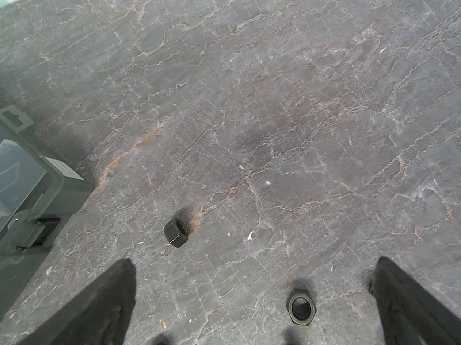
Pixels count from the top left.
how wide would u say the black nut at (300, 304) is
2.1 cm
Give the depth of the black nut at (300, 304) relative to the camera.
19.4 cm
